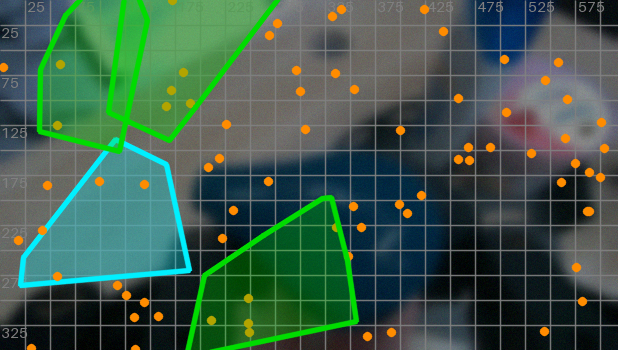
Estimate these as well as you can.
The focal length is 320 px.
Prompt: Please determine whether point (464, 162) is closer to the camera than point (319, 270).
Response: No

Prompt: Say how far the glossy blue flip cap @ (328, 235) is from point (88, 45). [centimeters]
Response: roughly 166.2 cm

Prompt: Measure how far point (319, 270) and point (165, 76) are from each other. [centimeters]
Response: ~35.6 cm

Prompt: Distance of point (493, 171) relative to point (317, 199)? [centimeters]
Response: Roughly 23.1 cm in a straight line.

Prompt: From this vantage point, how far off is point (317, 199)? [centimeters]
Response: Estimated at 7.0 cm.

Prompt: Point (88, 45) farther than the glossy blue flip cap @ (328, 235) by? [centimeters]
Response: Point (88, 45) is 125.4 cm farther back.

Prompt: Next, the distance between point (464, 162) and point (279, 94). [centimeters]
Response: Looks like 19.4 cm.

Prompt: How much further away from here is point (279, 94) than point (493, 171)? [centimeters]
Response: Just about 8.7 cm.

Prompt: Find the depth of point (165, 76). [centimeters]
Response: 35.6 cm from the camera.

